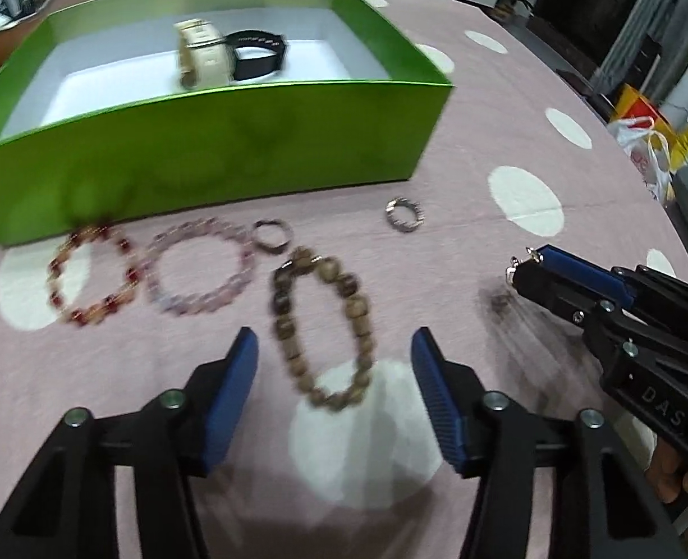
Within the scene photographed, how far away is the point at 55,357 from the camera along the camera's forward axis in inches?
4.83

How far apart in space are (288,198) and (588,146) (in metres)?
0.36

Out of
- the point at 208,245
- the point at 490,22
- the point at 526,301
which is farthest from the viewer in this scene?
the point at 490,22

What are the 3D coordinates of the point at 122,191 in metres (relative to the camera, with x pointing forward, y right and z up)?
(0.142, -0.110, 0.042)

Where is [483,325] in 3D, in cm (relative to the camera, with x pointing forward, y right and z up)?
(17.8, 7.6, -2.6)

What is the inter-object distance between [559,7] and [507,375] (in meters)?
3.29

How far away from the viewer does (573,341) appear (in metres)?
0.18

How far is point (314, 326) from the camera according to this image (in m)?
0.16

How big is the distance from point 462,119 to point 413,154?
11.5 cm

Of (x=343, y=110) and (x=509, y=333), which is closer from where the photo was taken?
(x=343, y=110)

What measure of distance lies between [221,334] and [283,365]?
0.103 feet

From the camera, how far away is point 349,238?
0.19 metres

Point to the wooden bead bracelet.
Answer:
[325, 328]

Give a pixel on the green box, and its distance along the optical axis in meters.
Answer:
(198,154), 0.141 meters

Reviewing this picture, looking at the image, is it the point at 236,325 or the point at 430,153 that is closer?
the point at 236,325

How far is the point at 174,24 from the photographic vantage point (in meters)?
0.22

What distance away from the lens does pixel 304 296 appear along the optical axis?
167mm

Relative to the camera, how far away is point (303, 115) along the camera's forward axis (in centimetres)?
14.2

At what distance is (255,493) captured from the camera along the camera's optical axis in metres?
0.12
